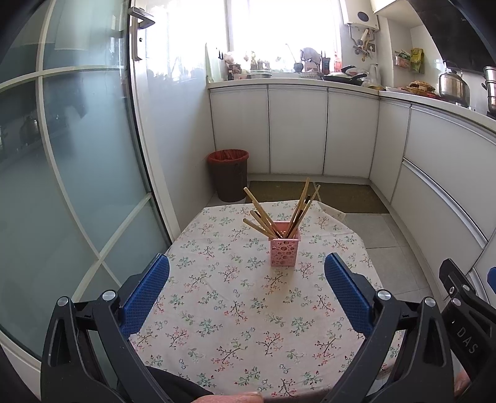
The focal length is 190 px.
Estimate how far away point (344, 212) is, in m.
1.100
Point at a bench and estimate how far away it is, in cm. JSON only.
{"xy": [217, 310], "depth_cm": 38.7}
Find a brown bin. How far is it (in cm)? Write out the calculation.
Position in the image: (228, 175)
Endpoints: (209, 175), (247, 175)
Size in the image = 247 − 209 = 38 px
Real size ≈ 24.8 cm
Distance = focal length × real size ÷ size in the image = 190 × 24.8 ÷ 38 = 124.0 cm
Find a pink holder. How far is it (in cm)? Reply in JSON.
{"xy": [284, 248], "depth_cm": 45.8}
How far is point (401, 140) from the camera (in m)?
0.794
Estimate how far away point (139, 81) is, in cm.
36.6
